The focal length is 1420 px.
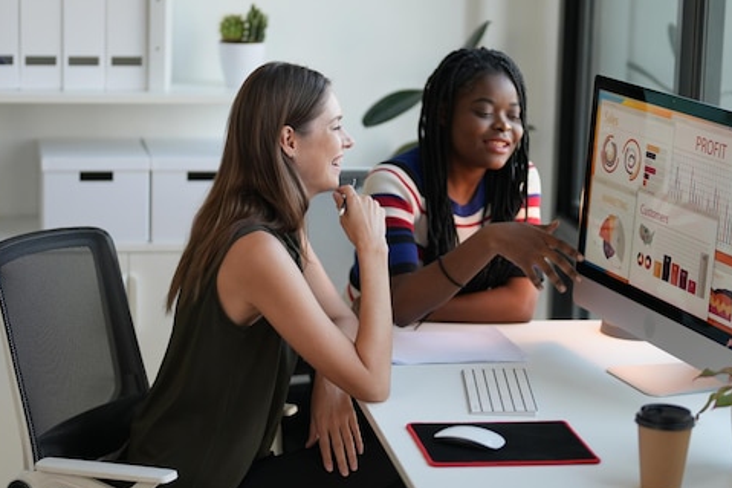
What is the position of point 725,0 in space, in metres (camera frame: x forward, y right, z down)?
(3.04, 0.77, -0.52)

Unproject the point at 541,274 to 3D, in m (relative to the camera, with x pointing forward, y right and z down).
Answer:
(2.65, 0.33, 0.06)

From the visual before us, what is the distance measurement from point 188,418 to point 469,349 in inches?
22.1

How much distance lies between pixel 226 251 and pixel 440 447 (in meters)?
0.48

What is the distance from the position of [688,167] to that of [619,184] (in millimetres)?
213

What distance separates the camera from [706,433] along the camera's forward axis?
2.15 meters

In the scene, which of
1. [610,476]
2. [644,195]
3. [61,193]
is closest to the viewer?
[610,476]

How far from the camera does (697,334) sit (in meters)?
2.22

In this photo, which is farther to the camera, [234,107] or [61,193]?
[61,193]

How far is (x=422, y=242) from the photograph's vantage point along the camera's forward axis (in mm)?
2850

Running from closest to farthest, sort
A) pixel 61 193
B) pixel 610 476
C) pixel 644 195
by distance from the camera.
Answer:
pixel 610 476
pixel 644 195
pixel 61 193

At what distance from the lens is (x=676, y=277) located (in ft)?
7.46

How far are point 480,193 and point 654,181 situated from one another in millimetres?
653

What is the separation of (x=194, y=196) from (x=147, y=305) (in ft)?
1.03

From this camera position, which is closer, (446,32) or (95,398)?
(95,398)

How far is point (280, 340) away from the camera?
232 centimetres

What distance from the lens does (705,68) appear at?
3.08 meters

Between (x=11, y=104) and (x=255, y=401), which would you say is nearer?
(x=255, y=401)

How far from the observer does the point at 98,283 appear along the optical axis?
2569 mm

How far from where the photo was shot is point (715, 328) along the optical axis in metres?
2.17

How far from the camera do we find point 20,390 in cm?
231

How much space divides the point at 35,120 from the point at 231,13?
622 millimetres

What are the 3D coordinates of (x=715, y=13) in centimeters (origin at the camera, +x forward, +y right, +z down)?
(306, 76, -50)
